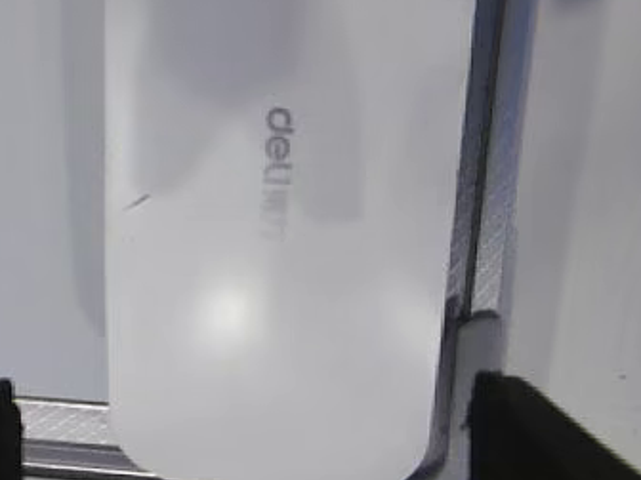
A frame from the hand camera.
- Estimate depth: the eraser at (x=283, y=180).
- 16.0 cm
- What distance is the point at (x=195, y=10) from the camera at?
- 15.5 cm
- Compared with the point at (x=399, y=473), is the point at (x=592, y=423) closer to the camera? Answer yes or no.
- No
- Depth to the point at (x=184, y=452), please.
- 17.6 cm
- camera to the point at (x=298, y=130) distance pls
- 15.9 cm
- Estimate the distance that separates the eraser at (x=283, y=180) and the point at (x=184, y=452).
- 5.6 cm
